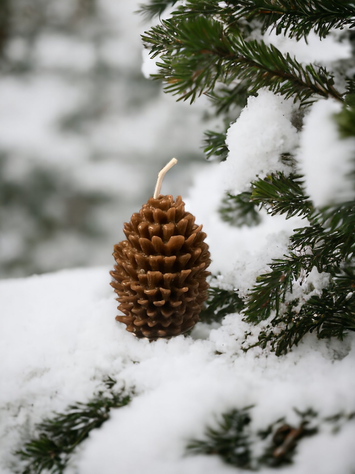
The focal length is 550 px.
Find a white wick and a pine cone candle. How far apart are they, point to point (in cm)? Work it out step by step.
White wick: pixel (162, 175), depth ≈ 31.5 cm
Pine cone candle: pixel (161, 269), depth ≈ 29.4 cm
Difference across the image ≈ 5.3 cm
Depth difference = 31.5 - 29.4 = 2.1 cm
Distance = sqrt(difference across the image^2 + depth difference^2) = sqrt(5.3^2 + 2.1^2) = 5.7 cm
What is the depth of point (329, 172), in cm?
21.1
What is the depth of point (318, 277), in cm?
28.7
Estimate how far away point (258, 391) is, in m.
0.246
